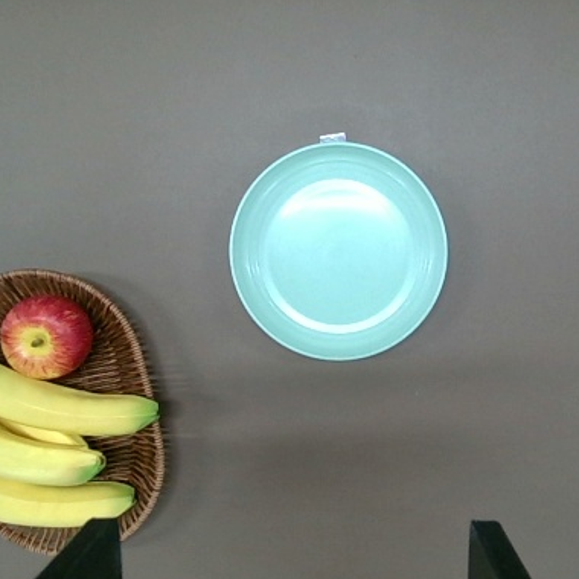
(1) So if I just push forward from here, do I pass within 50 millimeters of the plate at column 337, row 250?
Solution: No.
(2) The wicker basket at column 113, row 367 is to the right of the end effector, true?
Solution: No.
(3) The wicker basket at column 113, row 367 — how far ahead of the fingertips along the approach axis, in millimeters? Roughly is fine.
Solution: The wicker basket at column 113, row 367 lies ahead of the gripper tips, along the gripper axis, by 395 millimeters.
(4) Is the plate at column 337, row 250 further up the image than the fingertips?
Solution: Yes.
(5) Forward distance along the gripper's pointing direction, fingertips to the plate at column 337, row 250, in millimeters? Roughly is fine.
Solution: The forward offset of the plate at column 337, row 250 from the gripper's fingertips along the gripper's pointing direction is 394 millimeters.
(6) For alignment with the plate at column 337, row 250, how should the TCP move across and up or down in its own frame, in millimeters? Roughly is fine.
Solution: To center the plate at column 337, row 250 on the tool axis, the gripper moves 13 millimeters right and 83 millimeters up.
